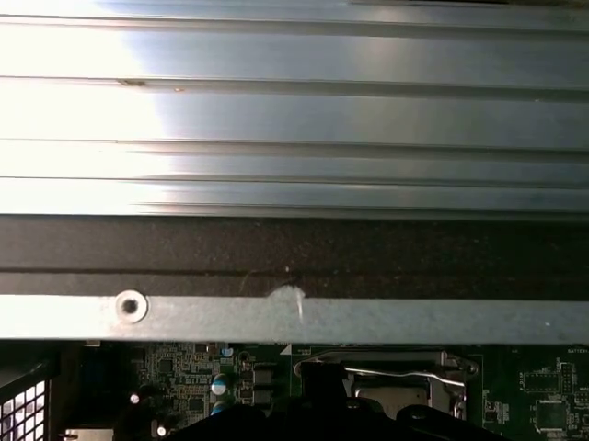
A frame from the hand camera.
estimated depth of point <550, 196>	0.24 m
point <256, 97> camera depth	0.24 m
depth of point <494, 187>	0.24 m
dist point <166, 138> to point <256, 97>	0.06 m
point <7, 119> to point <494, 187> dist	0.32 m
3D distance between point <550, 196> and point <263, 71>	0.21 m
